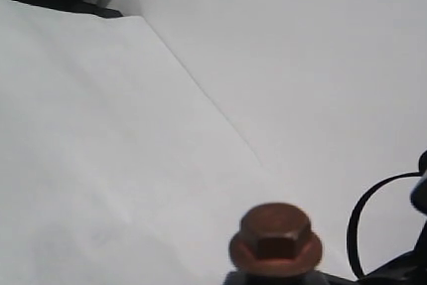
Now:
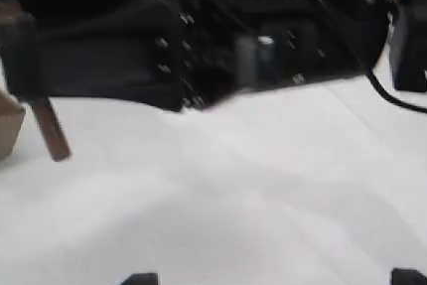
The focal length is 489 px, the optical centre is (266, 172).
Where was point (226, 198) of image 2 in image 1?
[86, 217]
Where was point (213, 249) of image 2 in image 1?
[60, 282]
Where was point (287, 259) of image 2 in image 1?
out of view
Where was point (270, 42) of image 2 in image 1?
moved
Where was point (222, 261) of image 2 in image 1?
out of view
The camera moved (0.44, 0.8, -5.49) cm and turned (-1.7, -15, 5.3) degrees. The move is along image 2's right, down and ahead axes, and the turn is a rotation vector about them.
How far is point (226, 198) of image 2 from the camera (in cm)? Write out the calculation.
Same point in image 1: (86, 217)
Lens distortion: small
Corrected for the turn = (86, 217) rotated by (1.7, 15, -5.3) degrees = (225, 210)
Disparity in y = 210 - 198 = 12 px
Pixels from centre = 210 - 172 = 38 px
Depth = (focal length * move down - pixels from centre * move ahead) / disparity = (489 * 0.8 - 38 * (-5.49)) / 12 = (391.2 - (-208.62)) / 12 = 599.82 / 12 = 50.0 cm
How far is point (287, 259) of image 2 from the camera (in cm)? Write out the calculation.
Same point in image 1: out of view, so can't triangulate
Depth by eye ~ 48.4 cm
